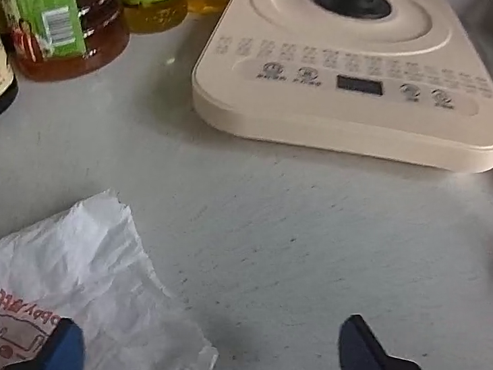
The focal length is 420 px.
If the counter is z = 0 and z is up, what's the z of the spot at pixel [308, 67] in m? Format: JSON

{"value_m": 0.027}

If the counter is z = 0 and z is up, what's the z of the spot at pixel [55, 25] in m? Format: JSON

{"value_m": 0.044}

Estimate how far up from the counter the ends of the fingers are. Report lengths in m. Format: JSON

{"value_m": 0.018}

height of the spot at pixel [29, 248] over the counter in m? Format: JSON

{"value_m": 0.018}

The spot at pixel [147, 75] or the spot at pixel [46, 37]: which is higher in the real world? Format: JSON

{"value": "spot at pixel [46, 37]"}

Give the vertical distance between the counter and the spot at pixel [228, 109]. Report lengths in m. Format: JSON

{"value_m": 0.026}

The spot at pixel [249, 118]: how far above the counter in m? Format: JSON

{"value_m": 0.023}

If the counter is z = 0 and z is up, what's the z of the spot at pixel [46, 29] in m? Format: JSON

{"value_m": 0.042}

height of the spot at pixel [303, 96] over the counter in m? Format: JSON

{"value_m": 0.027}

